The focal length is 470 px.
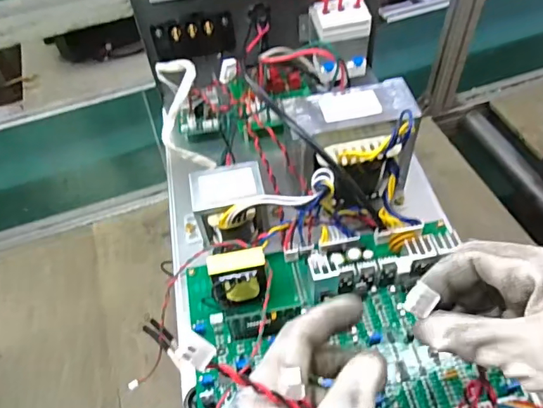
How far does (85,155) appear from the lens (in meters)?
1.089

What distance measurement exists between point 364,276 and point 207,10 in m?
0.350

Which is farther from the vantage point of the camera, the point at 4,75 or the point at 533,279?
the point at 4,75

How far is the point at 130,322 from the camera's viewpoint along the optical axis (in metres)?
0.759

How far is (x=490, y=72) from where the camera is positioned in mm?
1072

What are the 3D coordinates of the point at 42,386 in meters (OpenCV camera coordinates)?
(-0.349, 0.277, 0.703)

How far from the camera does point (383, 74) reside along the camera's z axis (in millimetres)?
1076

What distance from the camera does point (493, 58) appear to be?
1052 mm

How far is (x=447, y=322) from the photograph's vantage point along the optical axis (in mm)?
253

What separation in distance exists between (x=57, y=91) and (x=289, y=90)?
79.3 centimetres

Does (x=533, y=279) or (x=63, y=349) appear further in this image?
(x=63, y=349)

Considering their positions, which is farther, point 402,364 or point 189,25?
point 189,25

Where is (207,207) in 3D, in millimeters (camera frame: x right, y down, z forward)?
(-59, 3, 432)

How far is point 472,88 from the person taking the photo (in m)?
1.060

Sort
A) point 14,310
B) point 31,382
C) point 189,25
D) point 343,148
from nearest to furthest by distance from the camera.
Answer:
point 343,148, point 189,25, point 31,382, point 14,310

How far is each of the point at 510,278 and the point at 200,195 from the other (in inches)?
10.82

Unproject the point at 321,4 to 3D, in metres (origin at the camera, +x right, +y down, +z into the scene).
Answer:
(0.054, -0.216, 0.524)

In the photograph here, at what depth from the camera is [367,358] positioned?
24.4cm

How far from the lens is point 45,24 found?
625 millimetres

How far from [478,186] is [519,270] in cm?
67.9

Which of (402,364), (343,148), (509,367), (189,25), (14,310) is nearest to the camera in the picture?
(509,367)

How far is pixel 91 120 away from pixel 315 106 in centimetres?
84.0

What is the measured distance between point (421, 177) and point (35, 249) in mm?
688
